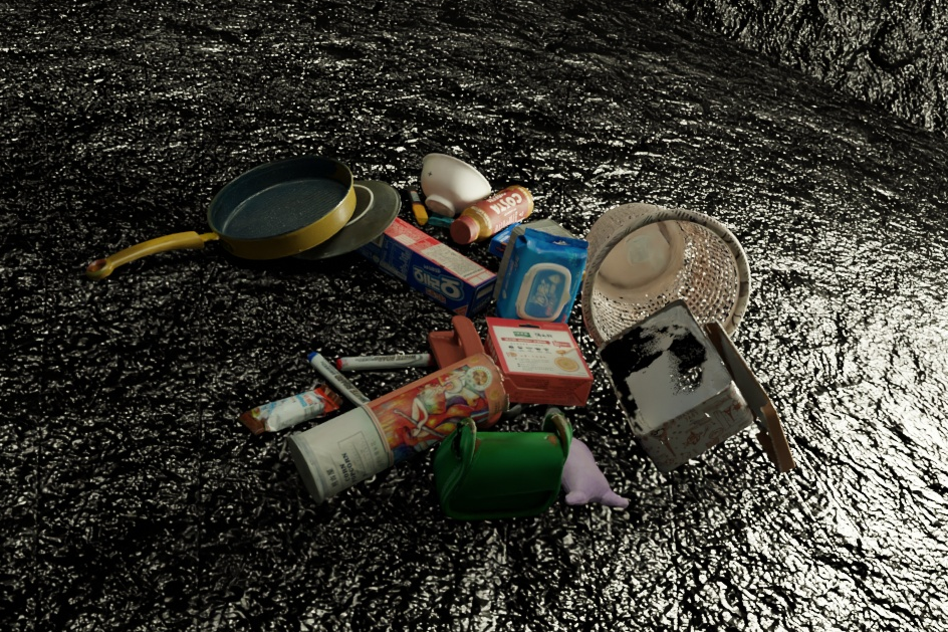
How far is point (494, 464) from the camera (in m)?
0.894
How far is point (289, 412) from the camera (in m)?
0.967
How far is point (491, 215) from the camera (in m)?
1.407
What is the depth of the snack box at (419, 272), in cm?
126.8
